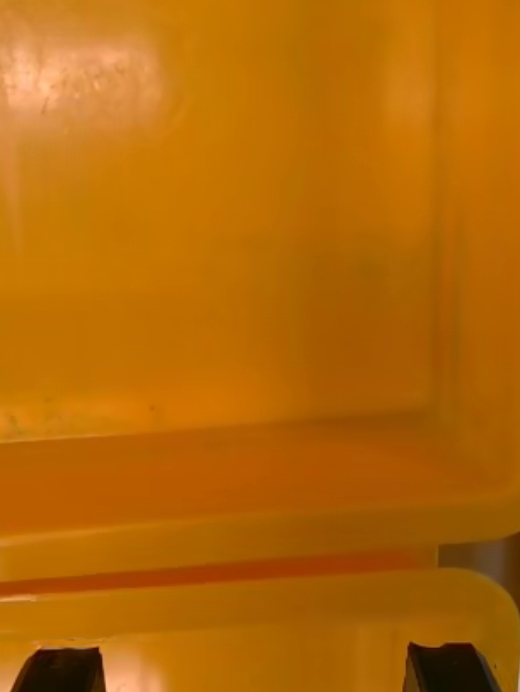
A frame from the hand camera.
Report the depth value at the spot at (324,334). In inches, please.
About 9.9 in.

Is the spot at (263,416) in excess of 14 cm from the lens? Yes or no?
Yes.

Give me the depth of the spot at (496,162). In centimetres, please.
About 20.3 cm.

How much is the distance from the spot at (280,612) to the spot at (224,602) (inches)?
About 0.7 in.

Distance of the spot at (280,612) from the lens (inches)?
About 7.9 in.

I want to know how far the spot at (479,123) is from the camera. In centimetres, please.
About 21.4 cm.

